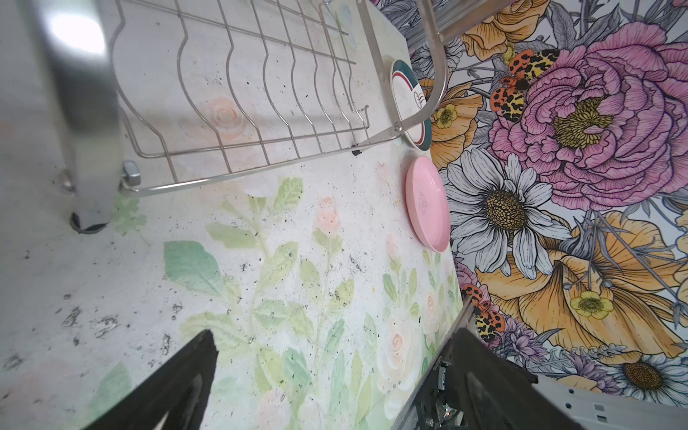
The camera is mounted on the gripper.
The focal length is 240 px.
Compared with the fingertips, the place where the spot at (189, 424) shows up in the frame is lower.
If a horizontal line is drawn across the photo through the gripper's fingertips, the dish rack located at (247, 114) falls above it.
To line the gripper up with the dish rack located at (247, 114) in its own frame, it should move 9.0 centimetres to the left and 5.7 centimetres up.
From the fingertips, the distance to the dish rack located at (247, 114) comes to 22.3 centimetres.
